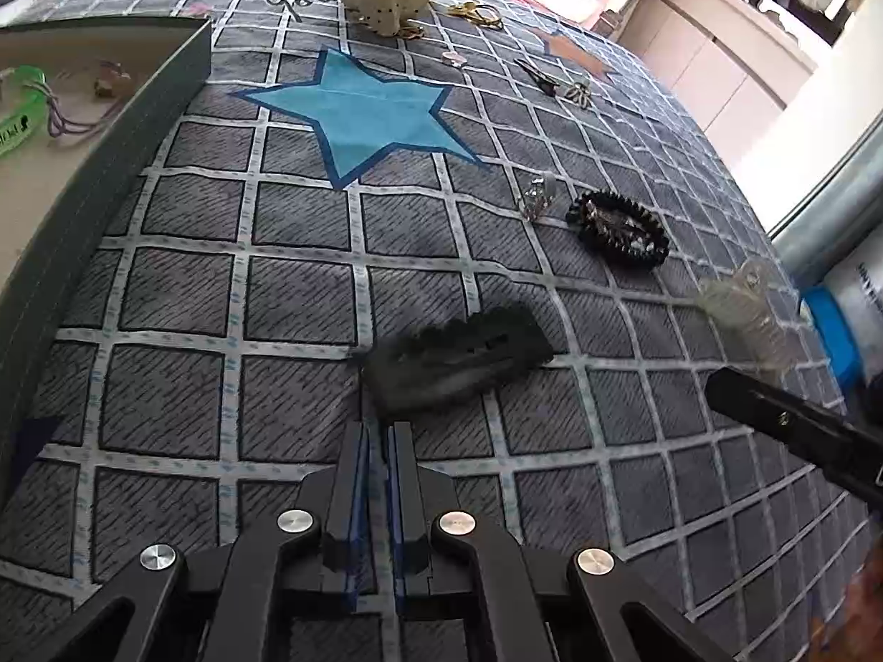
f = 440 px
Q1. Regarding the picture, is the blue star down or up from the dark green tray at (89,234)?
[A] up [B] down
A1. A

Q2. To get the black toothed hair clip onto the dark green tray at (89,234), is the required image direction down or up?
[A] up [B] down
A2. A

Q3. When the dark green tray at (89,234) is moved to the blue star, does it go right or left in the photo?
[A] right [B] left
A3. A

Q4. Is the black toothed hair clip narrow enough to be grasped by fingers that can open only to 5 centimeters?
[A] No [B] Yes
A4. B

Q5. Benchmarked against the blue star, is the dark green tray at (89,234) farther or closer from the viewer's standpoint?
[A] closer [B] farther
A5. A

